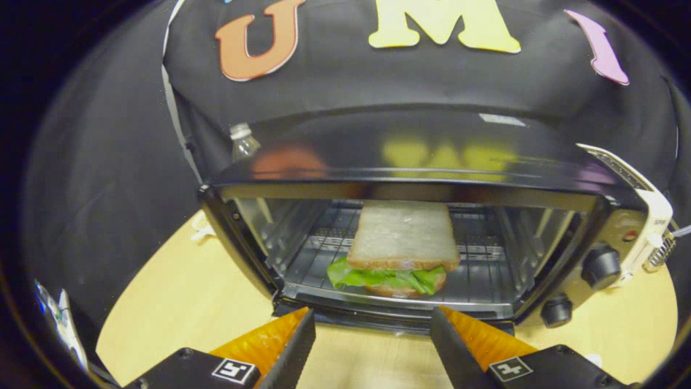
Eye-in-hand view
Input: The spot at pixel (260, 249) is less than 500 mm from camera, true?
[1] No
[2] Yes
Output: [2]
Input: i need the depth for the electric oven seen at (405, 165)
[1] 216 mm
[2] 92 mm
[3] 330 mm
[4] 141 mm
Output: [4]
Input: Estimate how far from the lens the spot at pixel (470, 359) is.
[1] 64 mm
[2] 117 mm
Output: [1]
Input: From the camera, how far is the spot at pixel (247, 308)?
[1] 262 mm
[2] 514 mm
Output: [1]
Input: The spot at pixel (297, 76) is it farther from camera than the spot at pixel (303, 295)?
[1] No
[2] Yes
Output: [2]
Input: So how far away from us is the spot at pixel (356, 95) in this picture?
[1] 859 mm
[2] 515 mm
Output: [2]
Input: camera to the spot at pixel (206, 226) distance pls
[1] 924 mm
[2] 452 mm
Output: [2]
